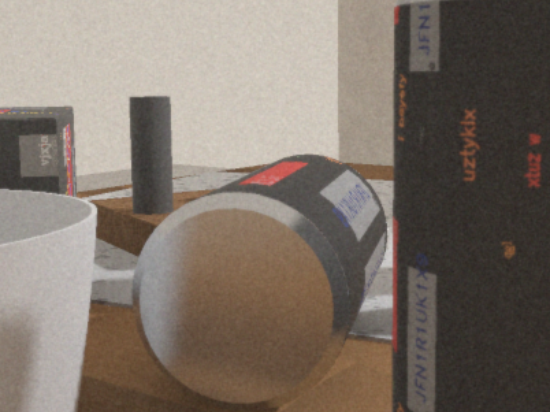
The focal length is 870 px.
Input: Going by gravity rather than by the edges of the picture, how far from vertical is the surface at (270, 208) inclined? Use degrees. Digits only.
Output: 41
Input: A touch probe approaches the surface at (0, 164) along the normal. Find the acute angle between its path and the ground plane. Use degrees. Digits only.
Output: 0
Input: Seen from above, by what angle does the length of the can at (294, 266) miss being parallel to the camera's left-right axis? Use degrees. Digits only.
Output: 77
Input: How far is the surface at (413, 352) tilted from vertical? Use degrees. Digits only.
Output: 0
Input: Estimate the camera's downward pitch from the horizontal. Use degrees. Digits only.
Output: 9
